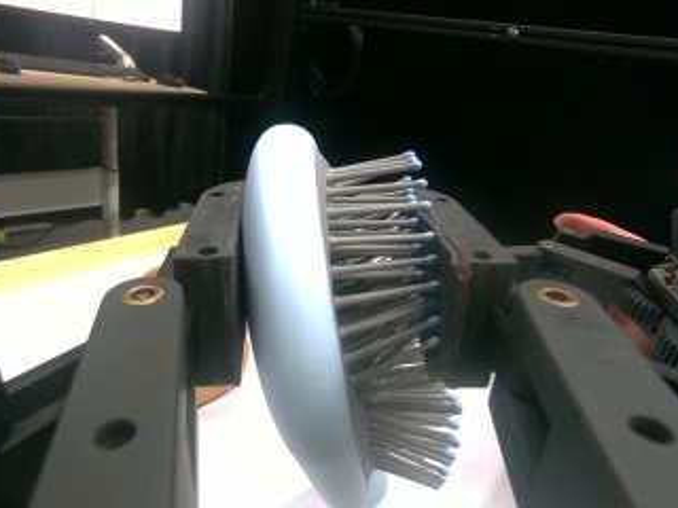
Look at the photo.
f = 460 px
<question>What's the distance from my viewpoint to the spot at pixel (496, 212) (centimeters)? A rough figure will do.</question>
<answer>~126 centimeters.</answer>
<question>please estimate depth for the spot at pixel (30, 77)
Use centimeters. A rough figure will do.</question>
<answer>~109 centimeters.</answer>
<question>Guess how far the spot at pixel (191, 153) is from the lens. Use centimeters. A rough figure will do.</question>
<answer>~235 centimeters.</answer>
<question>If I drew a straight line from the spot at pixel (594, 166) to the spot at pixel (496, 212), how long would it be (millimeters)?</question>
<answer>~247 millimeters.</answer>
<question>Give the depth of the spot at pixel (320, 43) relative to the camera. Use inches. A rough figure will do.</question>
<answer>~60 inches.</answer>
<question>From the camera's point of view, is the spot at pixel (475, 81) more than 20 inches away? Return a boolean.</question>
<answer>True</answer>
